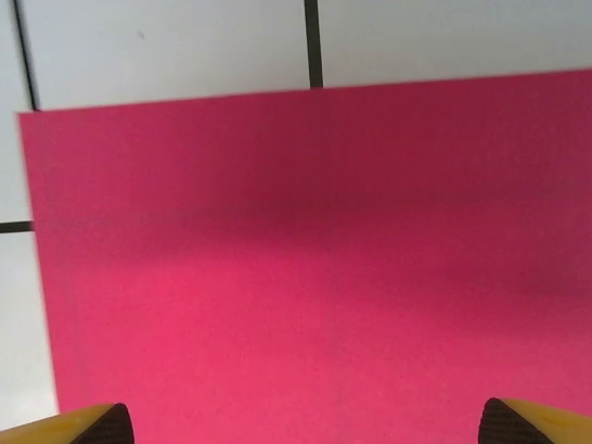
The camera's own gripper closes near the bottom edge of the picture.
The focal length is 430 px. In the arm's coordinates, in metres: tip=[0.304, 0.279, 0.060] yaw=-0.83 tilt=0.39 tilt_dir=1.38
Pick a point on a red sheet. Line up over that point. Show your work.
Red sheet: pixel (304, 279)
Going straight down, the gripper lands at: (339, 347)
Gap right in the picture ≈ -0.012 m
Gap up in the picture ≈ 0.023 m
Picture right, in the arm's axes = (cos(yaw), sin(yaw)) = (cos(-0.83), sin(-0.83)) = (0.675, -0.738)
Picture up, in the arm's axes = (-sin(yaw), cos(yaw)) = (0.738, 0.675)
Move = gap right * picture right + gap up * picture up = -0.012 * (0.675, -0.738) + 0.023 * (0.738, 0.675) = (0.009, 0.024) m
Target = tip + move = (0.304, 0.279) + (0.009, 0.024) = (0.313, 0.303) m
Distance to move = sqrt(0.009^2 + 0.024^2) = 0.026 m
Already lined up (within 0.02 m)? 0.026 >= 0.02, so no
